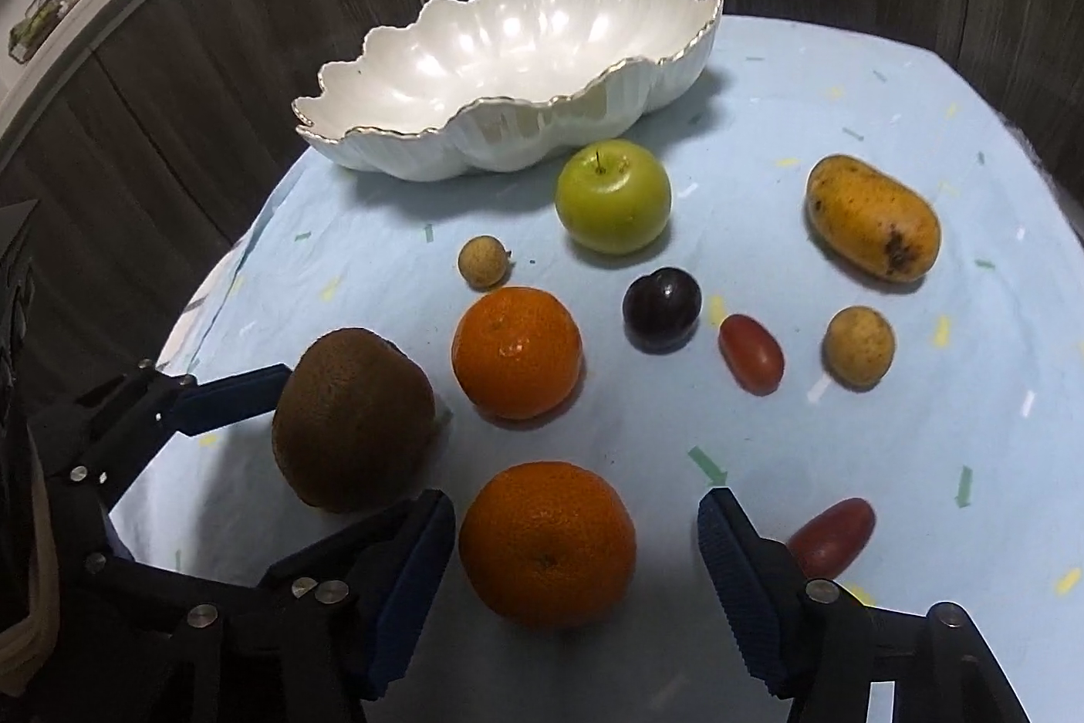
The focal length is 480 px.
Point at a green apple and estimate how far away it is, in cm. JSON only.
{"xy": [612, 194], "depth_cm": 17.2}
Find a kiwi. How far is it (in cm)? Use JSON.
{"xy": [356, 410], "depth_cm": 13.4}
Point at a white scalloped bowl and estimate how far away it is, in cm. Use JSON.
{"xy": [514, 75], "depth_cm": 31.8}
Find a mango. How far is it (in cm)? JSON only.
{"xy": [866, 214], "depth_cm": 15.0}
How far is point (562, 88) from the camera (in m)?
0.29
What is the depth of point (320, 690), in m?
0.05
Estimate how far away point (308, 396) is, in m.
0.13
